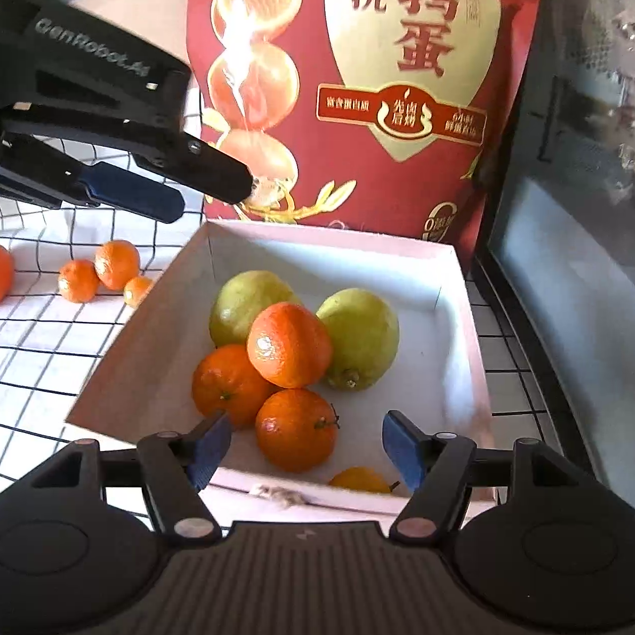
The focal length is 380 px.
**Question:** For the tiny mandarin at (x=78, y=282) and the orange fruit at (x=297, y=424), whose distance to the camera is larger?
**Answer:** the tiny mandarin

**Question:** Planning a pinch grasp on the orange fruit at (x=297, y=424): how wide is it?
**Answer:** 4.3cm

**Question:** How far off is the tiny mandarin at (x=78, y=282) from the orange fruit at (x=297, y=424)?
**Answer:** 24.3cm

